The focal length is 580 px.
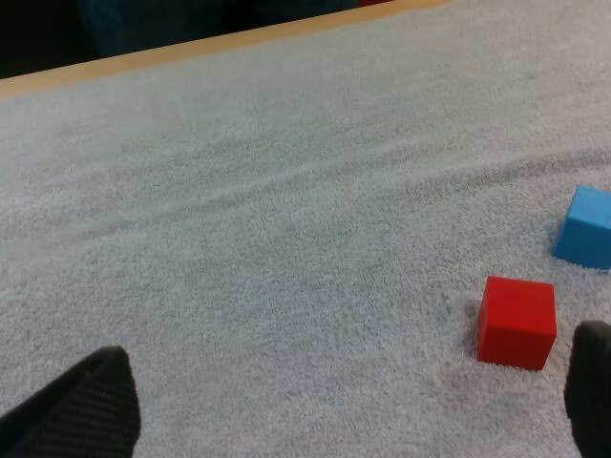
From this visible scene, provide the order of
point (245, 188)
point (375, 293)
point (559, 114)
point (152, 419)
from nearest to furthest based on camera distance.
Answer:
1. point (152, 419)
2. point (375, 293)
3. point (245, 188)
4. point (559, 114)

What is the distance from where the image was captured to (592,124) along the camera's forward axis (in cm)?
55.1

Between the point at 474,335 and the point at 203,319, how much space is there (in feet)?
0.584

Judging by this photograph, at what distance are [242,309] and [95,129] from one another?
280mm

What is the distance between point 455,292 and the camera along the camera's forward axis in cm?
40.2

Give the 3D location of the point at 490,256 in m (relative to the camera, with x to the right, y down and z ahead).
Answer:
(0.127, 0.013, 0.427)

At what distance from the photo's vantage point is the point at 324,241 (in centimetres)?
44.2

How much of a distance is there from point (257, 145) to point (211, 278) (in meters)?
0.169

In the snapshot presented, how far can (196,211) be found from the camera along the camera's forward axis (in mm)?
472

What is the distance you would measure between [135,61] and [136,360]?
0.402m

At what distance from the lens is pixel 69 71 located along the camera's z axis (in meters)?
0.637

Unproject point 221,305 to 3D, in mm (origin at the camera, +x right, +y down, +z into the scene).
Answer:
(-65, 46, 398)

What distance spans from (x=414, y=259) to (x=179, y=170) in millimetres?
224

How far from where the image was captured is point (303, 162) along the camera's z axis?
517mm

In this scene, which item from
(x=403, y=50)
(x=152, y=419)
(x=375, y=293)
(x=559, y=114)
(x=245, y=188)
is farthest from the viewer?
(x=403, y=50)

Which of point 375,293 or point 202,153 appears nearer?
point 375,293

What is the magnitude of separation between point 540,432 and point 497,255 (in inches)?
5.52

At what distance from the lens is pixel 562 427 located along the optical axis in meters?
0.326

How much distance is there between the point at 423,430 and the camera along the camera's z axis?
327 mm

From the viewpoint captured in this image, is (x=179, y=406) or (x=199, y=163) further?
(x=199, y=163)

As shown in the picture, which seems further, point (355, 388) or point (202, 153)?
point (202, 153)

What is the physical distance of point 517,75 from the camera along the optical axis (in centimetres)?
62.2

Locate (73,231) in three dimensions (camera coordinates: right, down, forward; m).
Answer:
(-0.190, -0.006, 0.458)
